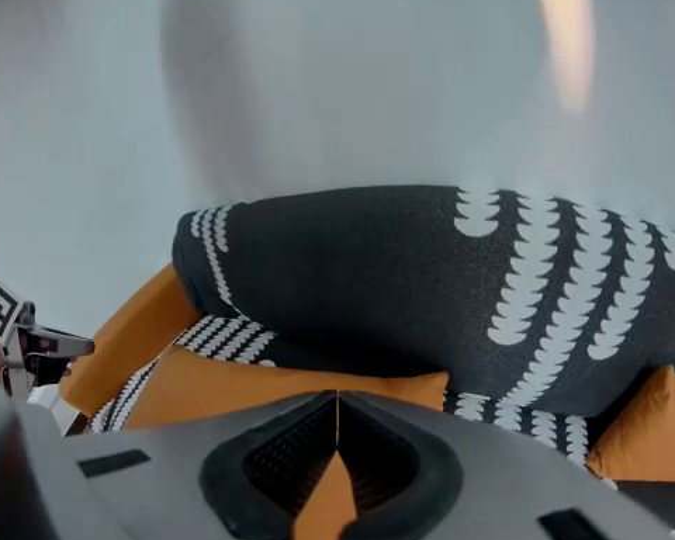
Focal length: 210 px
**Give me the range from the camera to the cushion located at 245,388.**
About 25.4 centimeters.

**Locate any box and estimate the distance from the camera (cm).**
Not visible.

